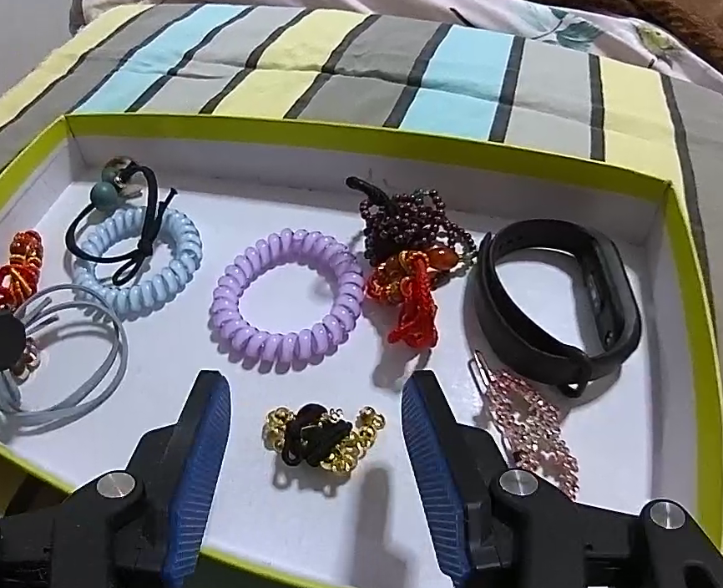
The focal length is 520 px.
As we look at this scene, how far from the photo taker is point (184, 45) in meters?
0.312

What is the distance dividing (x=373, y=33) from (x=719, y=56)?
0.336m

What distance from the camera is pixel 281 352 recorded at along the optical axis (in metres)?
0.161

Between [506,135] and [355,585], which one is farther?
[506,135]

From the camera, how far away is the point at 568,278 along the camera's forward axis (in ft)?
0.595

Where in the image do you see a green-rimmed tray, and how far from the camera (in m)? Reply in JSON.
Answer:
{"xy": [702, 332], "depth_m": 0.132}

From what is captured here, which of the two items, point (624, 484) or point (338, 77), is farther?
point (338, 77)

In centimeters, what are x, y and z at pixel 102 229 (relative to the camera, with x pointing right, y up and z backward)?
(-10.8, 2.6, -19.5)

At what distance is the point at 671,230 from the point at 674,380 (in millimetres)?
55

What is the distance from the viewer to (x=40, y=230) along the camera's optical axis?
0.685 ft

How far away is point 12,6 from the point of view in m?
0.903

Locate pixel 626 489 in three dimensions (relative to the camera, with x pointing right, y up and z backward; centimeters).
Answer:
(8.2, -6.0, -13.4)

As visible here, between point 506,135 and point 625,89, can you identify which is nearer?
point 506,135

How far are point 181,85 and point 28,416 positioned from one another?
0.217 m

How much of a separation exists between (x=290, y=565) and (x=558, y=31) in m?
0.462

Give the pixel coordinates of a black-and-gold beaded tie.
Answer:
[321, 437]

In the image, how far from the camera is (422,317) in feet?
0.476

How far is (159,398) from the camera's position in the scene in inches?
6.18

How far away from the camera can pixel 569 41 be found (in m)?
0.400
